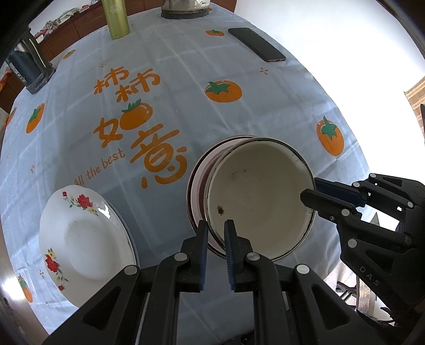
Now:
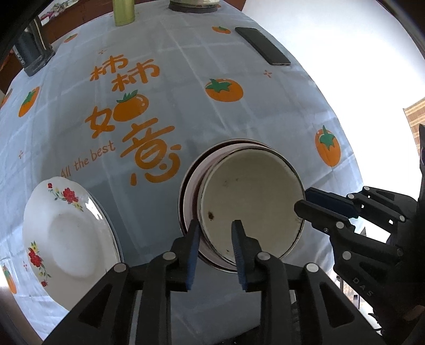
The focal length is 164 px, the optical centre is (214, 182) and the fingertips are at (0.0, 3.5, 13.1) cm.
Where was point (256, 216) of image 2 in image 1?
[265, 207]
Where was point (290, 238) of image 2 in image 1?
[301, 229]
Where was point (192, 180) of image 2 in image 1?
[197, 179]
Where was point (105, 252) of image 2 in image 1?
[121, 253]
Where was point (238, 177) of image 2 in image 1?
[245, 168]
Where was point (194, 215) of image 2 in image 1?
[201, 216]
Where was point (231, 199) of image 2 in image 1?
[236, 194]
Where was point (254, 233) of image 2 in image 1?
[261, 224]
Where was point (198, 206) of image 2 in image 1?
[204, 206]
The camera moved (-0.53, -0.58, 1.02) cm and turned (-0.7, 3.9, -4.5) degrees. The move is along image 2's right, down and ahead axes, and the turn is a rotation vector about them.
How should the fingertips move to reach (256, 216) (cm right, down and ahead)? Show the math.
Match in image 1: (265, 207)
Lens distortion: small
Corrected for the turn = (265, 207) rotated by (0.7, -3.9, 4.5) degrees = (251, 208)
Parallax in y = 208 - 216 = -8 px, too small to triangulate
Depth ≈ 16.4 cm
Right of the camera ≈ 4.4 cm
Down from the camera ≈ 3.5 cm
From the fingertips = (right, down, depth) - fingertips = (4.4, 3.5, 16.4) - (0.0, 3.5, 13.1) = (4.4, 0.0, 3.3) cm
Between the fingers? no
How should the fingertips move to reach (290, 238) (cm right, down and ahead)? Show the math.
Match in image 1: (301, 229)
Lens distortion: too large to triangulate
Depth ≈ 14.3 cm
Right of the camera ≈ 7.6 cm
Down from the camera ≈ 5.5 cm
From the fingertips = (right, down, depth) - fingertips = (7.6, 5.5, 14.3) - (0.0, 3.5, 13.1) = (7.6, 2.0, 1.2) cm
Between the fingers? no
